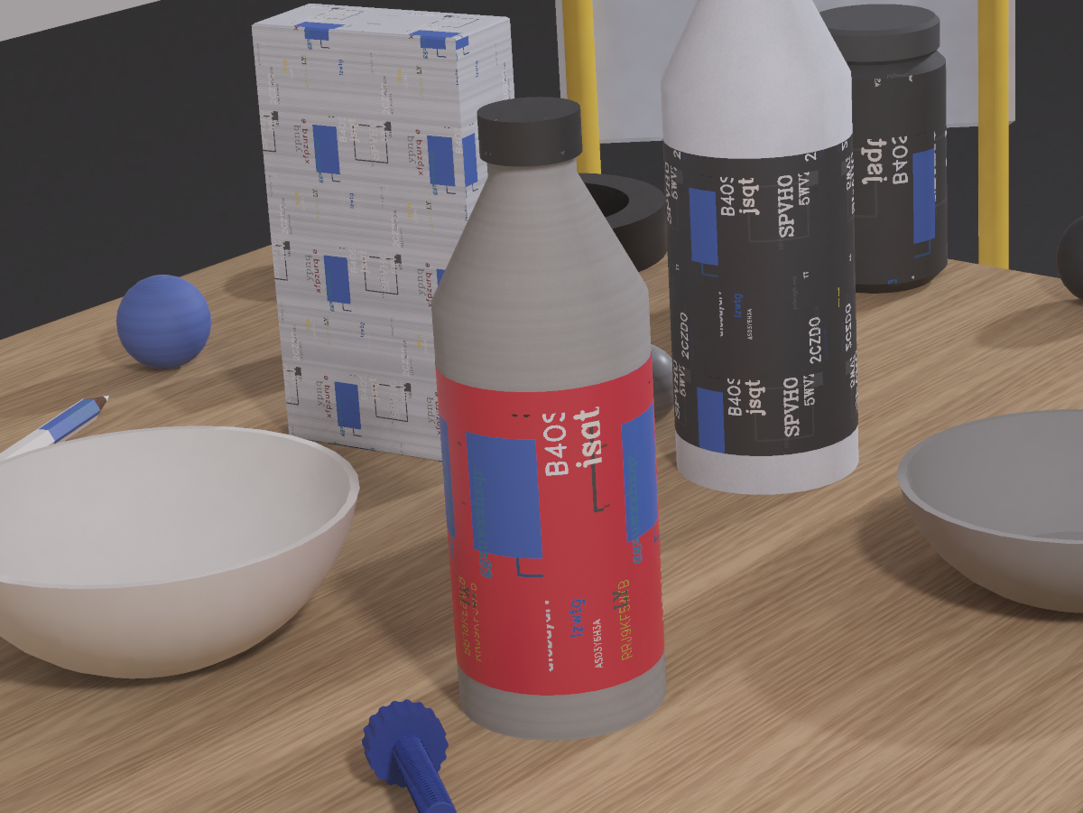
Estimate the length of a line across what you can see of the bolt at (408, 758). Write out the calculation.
True size ~ 2.2 cm
Edge pixels: (369, 763), (445, 754)
Size in the image = sqrt((445 - 369)**2 + (763 - 754)**2) = 77 px
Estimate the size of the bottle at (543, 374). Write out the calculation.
True size ~ 19.2 cm
Edge pixels: (529, 97), (562, 740)
Size in the image = sqrt((562 - 529)**2 + (740 - 97)**2) = 644 px
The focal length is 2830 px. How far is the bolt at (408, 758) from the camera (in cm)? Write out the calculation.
Depth = focal length * true size / size in the image = 2830 * 2.2 / 77 = 80.9 cm
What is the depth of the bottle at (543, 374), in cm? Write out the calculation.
Depth = focal length * true size / size in the image = 2830 * 19.2 / 644 = 84.4 cm
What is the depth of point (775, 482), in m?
1.026
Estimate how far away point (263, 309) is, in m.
1.272
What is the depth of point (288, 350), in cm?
109.8
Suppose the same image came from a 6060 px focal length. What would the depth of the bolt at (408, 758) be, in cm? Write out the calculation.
Depth = focal length * true size / size in the image = 6060 * 2.2 / 77 = 173.1 cm
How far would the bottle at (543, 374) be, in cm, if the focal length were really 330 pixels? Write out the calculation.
Depth = focal length * true size / size in the image = 330 * 19.2 / 644 = 9.8 cm
